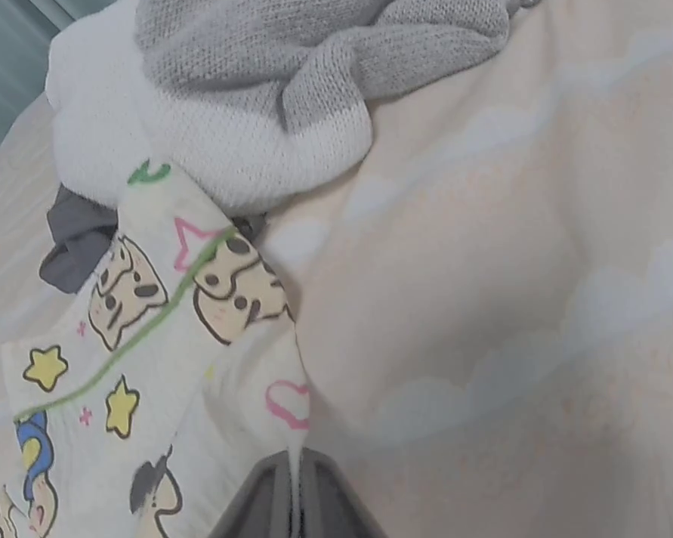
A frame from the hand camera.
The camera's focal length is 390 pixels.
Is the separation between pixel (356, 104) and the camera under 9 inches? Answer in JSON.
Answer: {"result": true}
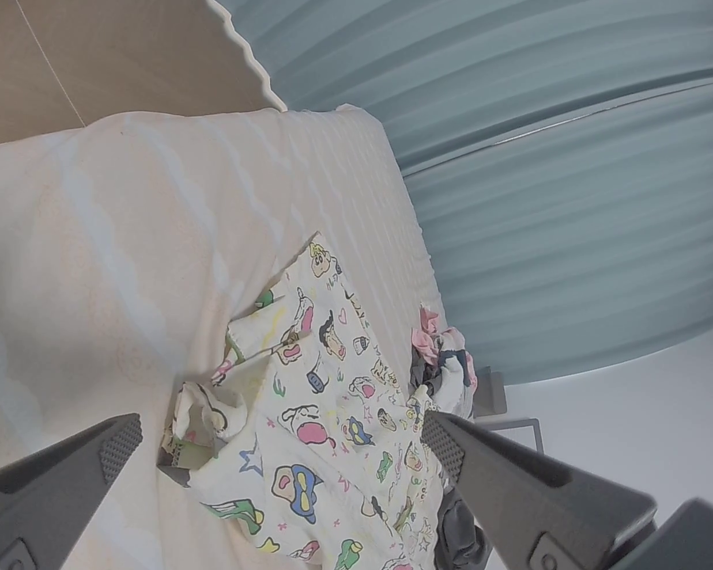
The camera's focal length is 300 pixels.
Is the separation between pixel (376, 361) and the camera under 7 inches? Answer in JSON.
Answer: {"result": false}
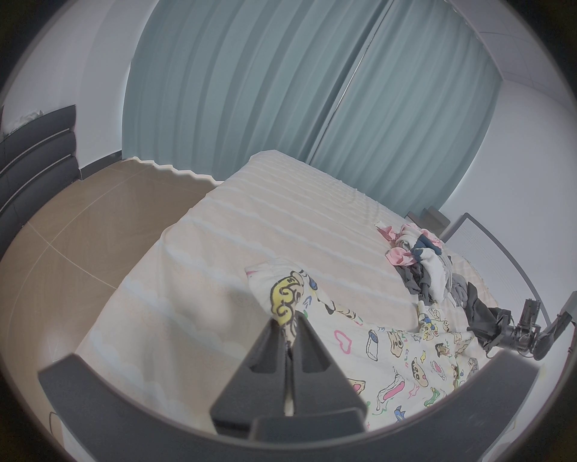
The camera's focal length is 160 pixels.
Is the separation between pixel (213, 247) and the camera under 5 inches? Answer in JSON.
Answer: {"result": false}
